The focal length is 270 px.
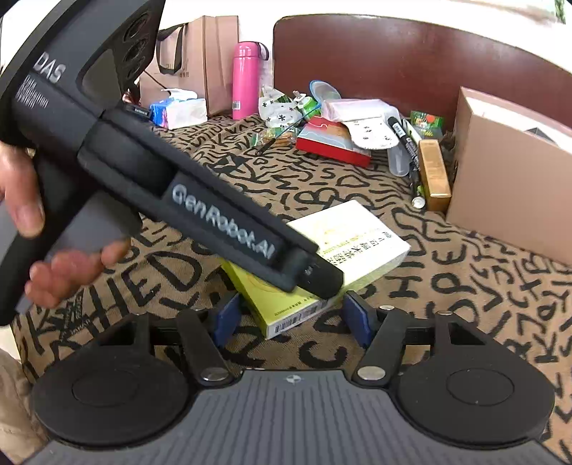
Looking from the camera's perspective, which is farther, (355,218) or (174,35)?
(174,35)

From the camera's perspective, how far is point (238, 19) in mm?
503

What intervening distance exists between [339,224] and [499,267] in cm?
15.9

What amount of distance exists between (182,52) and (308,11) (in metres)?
0.332

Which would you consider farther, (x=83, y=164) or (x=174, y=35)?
(x=174, y=35)

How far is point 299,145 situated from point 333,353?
28.1cm

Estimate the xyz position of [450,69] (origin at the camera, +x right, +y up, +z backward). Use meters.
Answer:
(0.280, 0.290, -0.346)

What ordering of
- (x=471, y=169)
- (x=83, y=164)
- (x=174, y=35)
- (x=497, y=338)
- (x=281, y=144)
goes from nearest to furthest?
(x=83, y=164) < (x=497, y=338) < (x=471, y=169) < (x=281, y=144) < (x=174, y=35)

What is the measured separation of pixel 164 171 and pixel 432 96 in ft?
1.620

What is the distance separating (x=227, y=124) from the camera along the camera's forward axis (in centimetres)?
52.0

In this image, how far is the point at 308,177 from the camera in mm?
310

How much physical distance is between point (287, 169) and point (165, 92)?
1.799 ft

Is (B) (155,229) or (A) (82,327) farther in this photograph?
(B) (155,229)

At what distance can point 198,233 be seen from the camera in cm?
7.4

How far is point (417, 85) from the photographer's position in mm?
397

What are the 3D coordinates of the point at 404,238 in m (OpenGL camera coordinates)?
(0.098, -0.005, -0.219)

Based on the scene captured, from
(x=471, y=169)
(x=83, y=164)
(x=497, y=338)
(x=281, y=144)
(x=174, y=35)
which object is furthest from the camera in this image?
(x=174, y=35)

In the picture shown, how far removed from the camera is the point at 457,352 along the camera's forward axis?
5.6cm

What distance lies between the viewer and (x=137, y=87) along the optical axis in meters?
0.675

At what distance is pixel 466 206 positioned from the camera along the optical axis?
0.734 feet

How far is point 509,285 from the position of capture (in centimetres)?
16.8

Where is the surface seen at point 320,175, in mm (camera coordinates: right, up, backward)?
(34, 69, -316)

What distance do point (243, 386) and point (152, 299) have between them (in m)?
0.139
